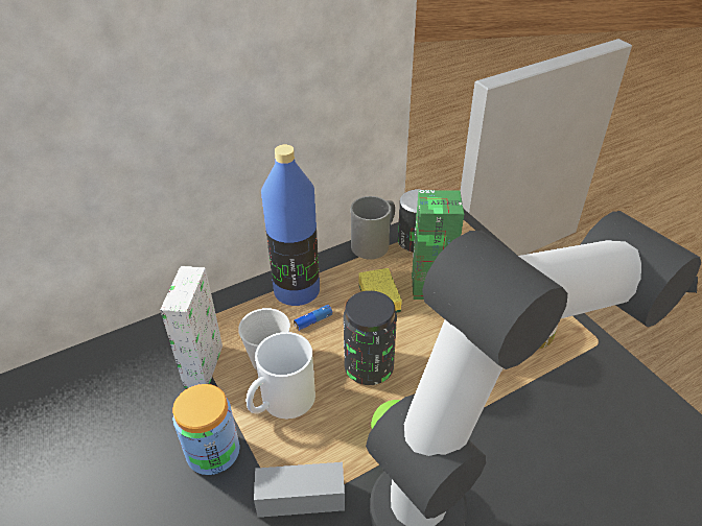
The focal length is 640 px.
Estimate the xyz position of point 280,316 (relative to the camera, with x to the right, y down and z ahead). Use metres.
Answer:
(-0.117, 0.090, 1.064)

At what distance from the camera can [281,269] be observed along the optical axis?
3.716ft

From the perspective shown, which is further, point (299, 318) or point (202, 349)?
point (299, 318)

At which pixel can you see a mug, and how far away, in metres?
(371, 231), 1.232 metres

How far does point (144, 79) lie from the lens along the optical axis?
1.122 metres

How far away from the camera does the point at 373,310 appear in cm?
97.7

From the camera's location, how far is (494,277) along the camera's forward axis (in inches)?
24.36

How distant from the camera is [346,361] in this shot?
104.5 centimetres

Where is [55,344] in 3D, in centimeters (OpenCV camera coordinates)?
(-62.3, 17.3, 136.5)

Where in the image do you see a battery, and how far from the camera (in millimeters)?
(312,317), 1142 millimeters

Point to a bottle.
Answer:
(290, 230)

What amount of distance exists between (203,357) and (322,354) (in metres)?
0.204

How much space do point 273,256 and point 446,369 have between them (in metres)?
0.520

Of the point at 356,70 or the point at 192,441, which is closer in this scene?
the point at 192,441

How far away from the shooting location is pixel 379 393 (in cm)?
104.2

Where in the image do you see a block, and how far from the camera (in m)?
(299,489), 0.867 m

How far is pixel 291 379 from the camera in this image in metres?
0.944

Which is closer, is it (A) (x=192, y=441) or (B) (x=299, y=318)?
(A) (x=192, y=441)

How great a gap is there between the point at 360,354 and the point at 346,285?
252 millimetres

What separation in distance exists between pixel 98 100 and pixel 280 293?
0.457 meters

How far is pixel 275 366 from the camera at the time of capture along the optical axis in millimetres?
1041
